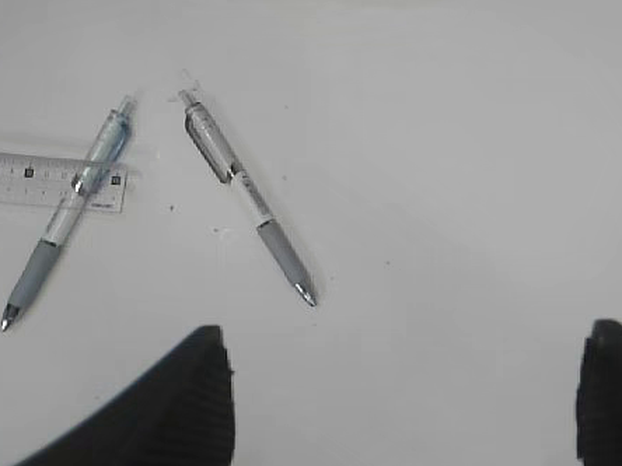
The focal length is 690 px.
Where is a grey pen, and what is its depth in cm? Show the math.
Position in the image: (202, 128)
Edge pixels: (179, 92), (314, 306)
Size in the image = sqrt((314 - 179)^2 + (306 - 92)^2) = 253 px
Actual size ≈ 15.2 cm
Distance from the camera = focal length * actual size / size in the image = 690 * 15.2 / 253 = 41.5 cm
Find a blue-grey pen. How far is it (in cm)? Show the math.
Position in the image: (108, 144)
Edge pixels: (2, 331), (133, 101)
Size in the image = sqrt((133 - 2)^2 + (331 - 101)^2) = 265 px
Actual size ≈ 15.0 cm
Distance from the camera = focal length * actual size / size in the image = 690 * 15.0 / 265 = 39.1 cm
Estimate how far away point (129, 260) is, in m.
0.404
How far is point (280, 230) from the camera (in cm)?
40.0
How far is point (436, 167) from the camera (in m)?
0.411
